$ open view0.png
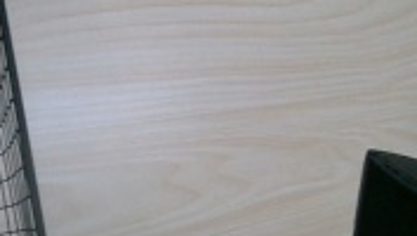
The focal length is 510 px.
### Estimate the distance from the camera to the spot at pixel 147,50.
Roughly 34.9 cm.

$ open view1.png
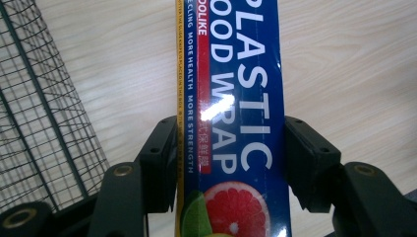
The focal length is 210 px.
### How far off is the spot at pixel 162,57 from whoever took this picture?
Roughly 26.7 cm.

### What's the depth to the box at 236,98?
Roughly 9.1 cm.

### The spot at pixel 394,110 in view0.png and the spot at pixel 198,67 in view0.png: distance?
Roughly 17.2 cm.

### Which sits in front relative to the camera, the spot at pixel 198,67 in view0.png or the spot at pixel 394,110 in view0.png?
The spot at pixel 198,67 in view0.png.

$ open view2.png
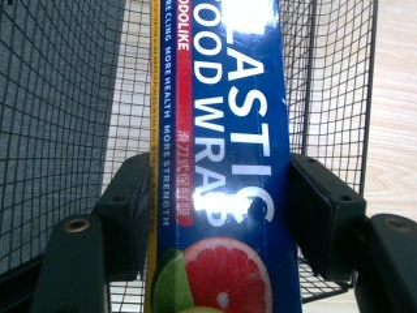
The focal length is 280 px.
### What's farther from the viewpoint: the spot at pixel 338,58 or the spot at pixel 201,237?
The spot at pixel 338,58.

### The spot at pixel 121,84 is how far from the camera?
Roughly 34.1 cm.

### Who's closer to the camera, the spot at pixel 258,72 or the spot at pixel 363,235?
The spot at pixel 363,235.

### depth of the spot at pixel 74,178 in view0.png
Roughly 30.7 cm.

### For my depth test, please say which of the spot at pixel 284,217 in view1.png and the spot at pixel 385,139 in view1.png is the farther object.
The spot at pixel 385,139 in view1.png.

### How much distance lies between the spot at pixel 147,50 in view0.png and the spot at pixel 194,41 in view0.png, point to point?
Roughly 3.7 cm.

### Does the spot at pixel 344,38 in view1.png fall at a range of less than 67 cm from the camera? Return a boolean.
True

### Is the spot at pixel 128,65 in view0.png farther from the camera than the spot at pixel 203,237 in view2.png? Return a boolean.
True

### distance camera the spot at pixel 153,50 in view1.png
Roughly 26.5 cm.

